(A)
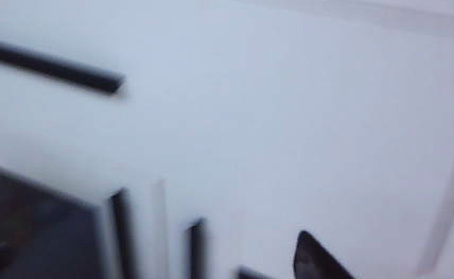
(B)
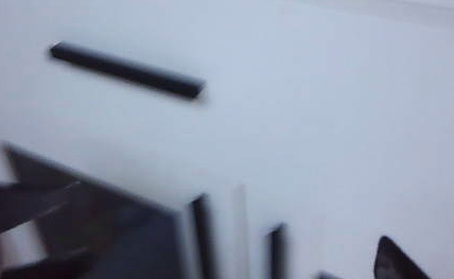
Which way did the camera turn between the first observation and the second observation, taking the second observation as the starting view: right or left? Right.
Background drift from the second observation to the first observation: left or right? Left.
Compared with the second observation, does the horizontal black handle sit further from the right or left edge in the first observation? Right.
